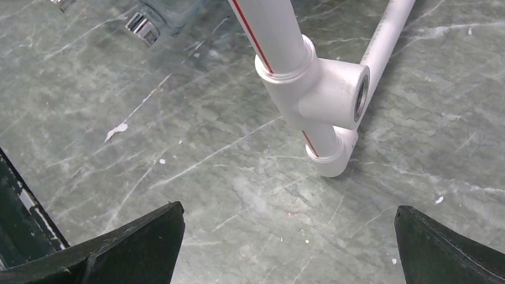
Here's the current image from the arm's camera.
> sideways offset the silver cap at [139, 26] vs gripper
Report lengths in cm.
left by 16.3
> how far forward along the approach axis is the silver cap at [139, 26] relative to the finger tips
Report lengths in cm. Digits only.
27.1
